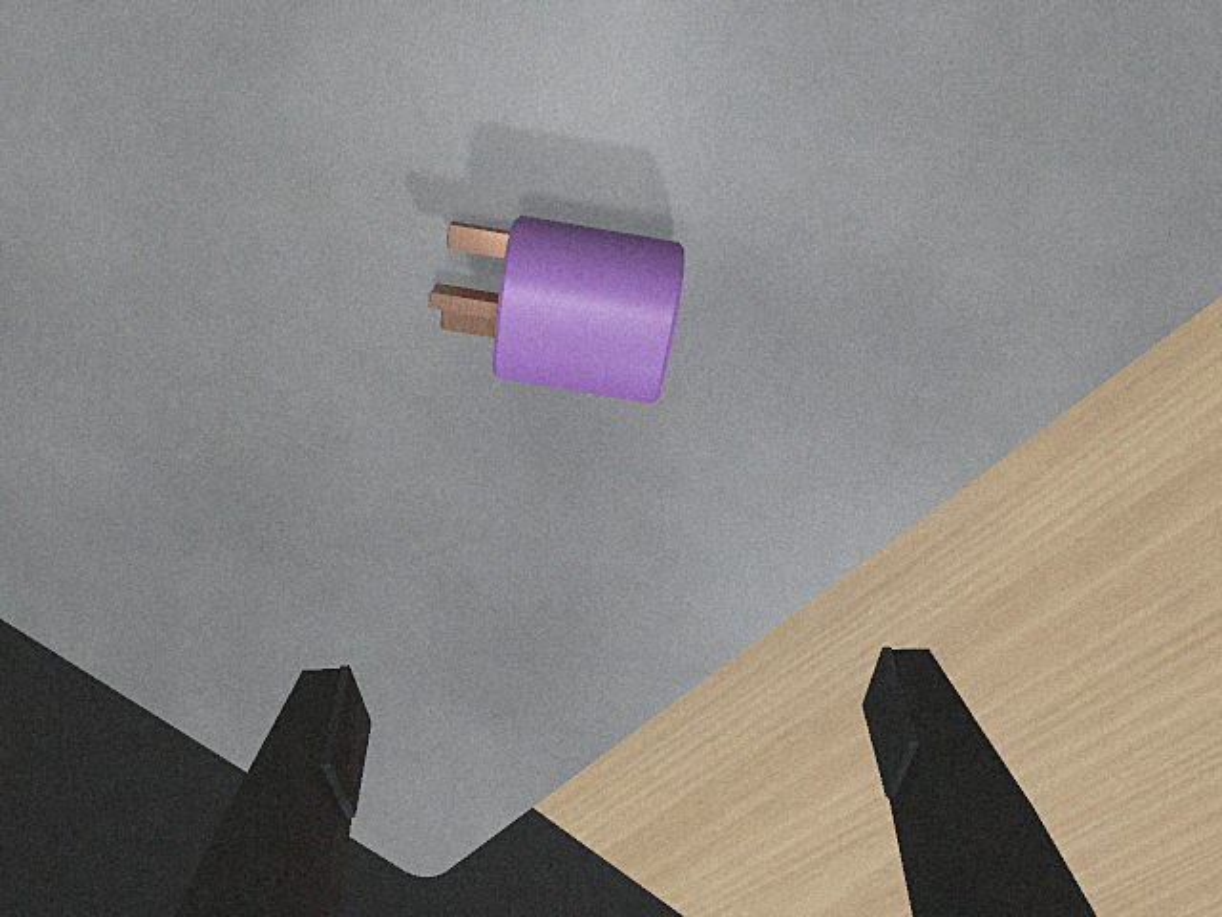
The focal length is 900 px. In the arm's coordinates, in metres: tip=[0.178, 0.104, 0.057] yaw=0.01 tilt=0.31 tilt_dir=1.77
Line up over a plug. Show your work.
Plug: at (571, 306)
Where the gripper would land: (628, 370)
Offset right in the picture ≈ -0.013 m
Offset up in the picture ≈ 0.030 m
Picture right, in the arm's axes = (cos(yaw), sin(yaw)) = (cos(0.01), sin(0.01)) = (1.000, 0.010)
Picture up, in the arm's axes = (-sin(yaw), cos(yaw)) = (-0.010, 1.000)
Move = offset right × picture right + offset up × picture up = -0.013 × (1.000, 0.010) + 0.030 × (-0.010, 1.000) = (-0.013, 0.030) m
Goal = tip + move = (0.178, 0.104) + (-0.013, 0.030) = (0.165, 0.134) m
Distance to move = √((-0.013)² + 0.030²) = 0.033 m
Lined up already (within 0.02 m)? 0.033 ≥ 0.02, so no
